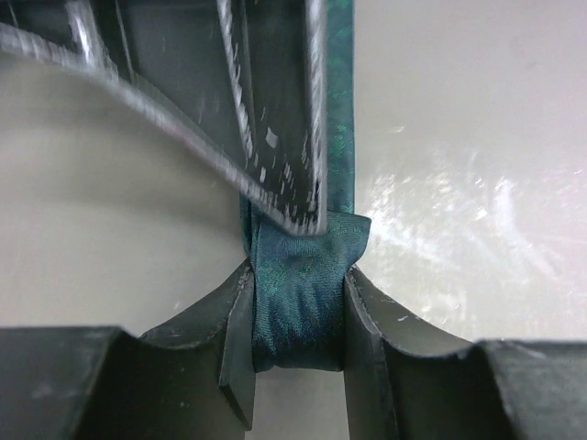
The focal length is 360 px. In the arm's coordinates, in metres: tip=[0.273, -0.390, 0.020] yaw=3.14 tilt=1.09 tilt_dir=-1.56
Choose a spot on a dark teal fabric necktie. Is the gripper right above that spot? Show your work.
Dark teal fabric necktie: pixel (298, 324)
Spot straight below the gripper: (300, 266)
Gap right in the image ≈ 0.000 m
Gap up in the image ≈ -0.021 m
Image right, in the arm's axes = (cos(yaw), sin(yaw)) = (cos(3.14), sin(3.14)) = (-1.000, 0.002)
Image up, in the arm's axes = (-sin(yaw), cos(yaw)) = (-0.002, -1.000)
Move = gap right × image right + gap up × image up = 0.000 × (-1.000, 0.002) + (-0.021) × (-0.002, -1.000) = (0.000, 0.021) m
Goal = tip + move = (0.273, -0.390) + (0.000, 0.021) = (0.273, -0.369) m
Distance to move = √(0.000² + 0.021²) = 0.021 m
Lined up (within 0.02 m)? 0.021 ≥ 0.02, so no
